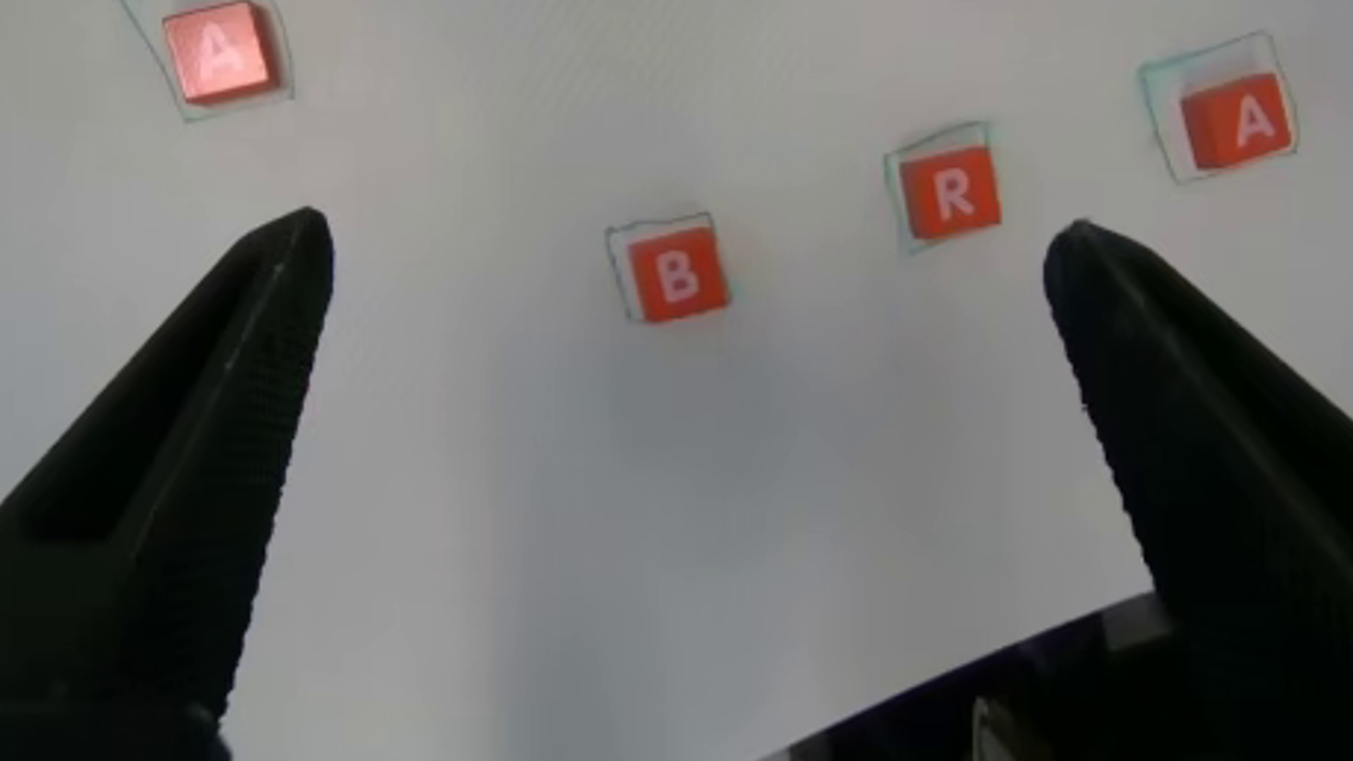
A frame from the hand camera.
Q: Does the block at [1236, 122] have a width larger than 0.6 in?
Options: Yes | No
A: Yes
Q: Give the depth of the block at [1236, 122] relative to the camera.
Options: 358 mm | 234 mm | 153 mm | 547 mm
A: 358 mm
